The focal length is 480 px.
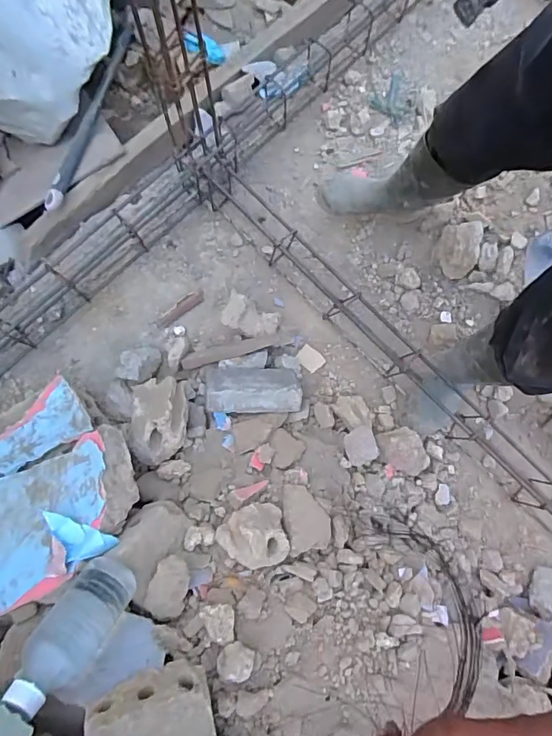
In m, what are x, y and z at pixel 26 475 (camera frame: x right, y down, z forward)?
(-0.492, 0.213, 0.953)

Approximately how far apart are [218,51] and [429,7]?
24.30 inches

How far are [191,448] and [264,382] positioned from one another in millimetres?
217

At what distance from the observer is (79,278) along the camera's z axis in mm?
1160

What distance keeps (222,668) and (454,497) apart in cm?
62.7

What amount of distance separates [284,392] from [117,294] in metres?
0.510

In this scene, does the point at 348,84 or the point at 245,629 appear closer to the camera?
the point at 245,629

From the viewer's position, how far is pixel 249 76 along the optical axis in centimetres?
128.9

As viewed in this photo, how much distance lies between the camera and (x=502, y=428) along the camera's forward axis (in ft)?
3.836

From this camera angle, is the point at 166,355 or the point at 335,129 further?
the point at 335,129

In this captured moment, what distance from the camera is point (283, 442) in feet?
3.340

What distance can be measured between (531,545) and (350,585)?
0.477 m

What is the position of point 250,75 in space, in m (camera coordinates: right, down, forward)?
(-0.067, -0.772, 1.289)

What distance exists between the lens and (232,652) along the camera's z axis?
747 millimetres

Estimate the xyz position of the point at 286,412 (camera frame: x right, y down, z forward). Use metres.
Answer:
(0.023, 0.100, 1.069)

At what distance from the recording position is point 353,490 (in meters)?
1.004

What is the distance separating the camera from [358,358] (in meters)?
1.185

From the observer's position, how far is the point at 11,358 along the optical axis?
116.9 cm

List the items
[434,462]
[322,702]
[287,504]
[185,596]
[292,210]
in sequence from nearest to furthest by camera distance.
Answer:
[322,702]
[185,596]
[287,504]
[434,462]
[292,210]

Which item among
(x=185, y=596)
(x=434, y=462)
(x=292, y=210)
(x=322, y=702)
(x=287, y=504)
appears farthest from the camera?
(x=292, y=210)

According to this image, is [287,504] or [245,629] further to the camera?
[287,504]

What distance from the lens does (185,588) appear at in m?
0.830

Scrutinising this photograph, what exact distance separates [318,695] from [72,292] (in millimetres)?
995
